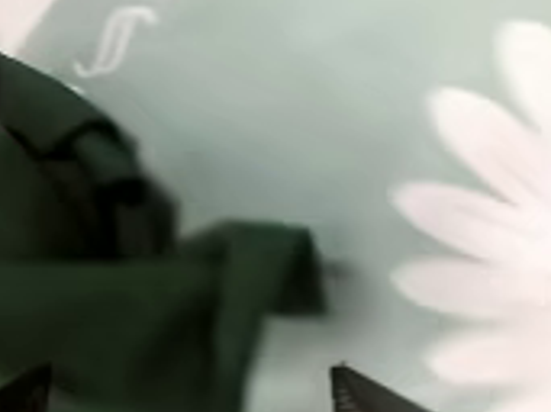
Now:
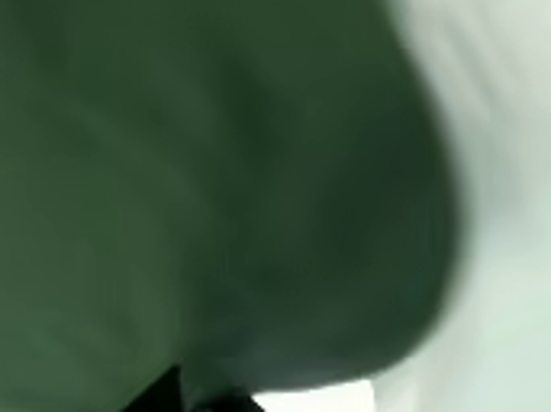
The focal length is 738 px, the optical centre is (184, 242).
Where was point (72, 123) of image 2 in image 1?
out of view
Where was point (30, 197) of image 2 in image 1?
out of view
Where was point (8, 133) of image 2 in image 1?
out of view
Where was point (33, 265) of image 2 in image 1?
out of view
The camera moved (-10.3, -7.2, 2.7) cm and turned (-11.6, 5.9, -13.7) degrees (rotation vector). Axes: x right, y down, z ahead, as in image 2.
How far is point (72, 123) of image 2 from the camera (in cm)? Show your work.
In image 1: out of view, so can't triangulate
Depth by eye ~ 19.6 cm
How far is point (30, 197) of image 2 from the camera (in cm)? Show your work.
In image 1: out of view, so can't triangulate
Depth by eye ~ 21.4 cm
